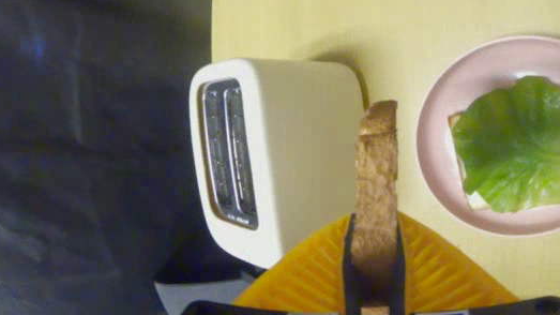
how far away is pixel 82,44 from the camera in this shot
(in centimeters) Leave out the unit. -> 61.4
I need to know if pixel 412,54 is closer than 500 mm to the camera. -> Yes.
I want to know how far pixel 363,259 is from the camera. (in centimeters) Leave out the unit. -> 11.5
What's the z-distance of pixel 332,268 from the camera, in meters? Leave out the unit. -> 0.113
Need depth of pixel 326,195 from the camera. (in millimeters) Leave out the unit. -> 336
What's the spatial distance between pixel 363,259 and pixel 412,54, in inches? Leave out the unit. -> 12.0
